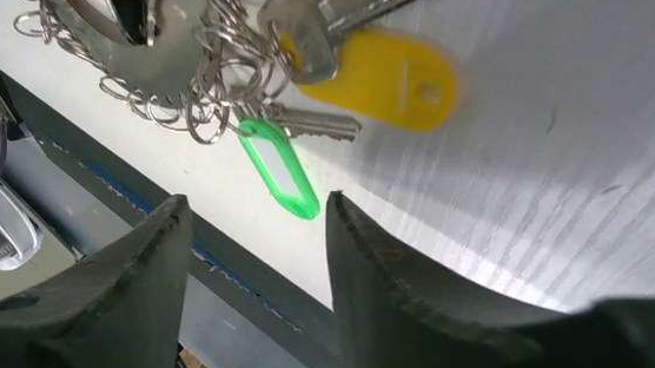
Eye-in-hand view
Q1. Turn this picture upside down. Is the yellow tag at 395,83 then on the right or left of the green tag at 266,145?
A1. Left.

Q2. If the green tag at 266,145 is to end up where the yellow tag at 395,83 is now, must it go right or left in the camera view?
A2. Right.

Q3. Sorting by position in the frame with the highest in the image listed first, which of the green tag at 266,145 or the yellow tag at 395,83 comes first?
A3. The yellow tag.

Q4. Towing the yellow tag at 395,83 and the green tag at 266,145 away from the lens together, is the green tag at 266,145 the trailing one?
A4. No.

